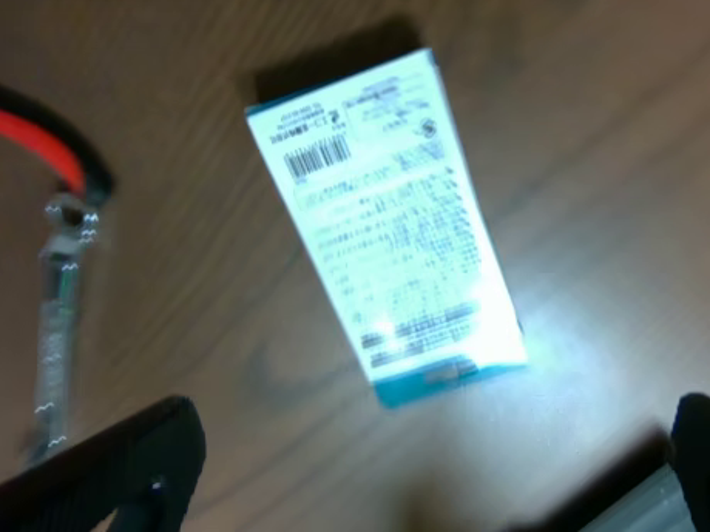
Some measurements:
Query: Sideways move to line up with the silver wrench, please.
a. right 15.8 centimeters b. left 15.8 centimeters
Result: b
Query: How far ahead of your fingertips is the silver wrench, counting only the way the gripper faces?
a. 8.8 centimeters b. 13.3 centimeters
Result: b
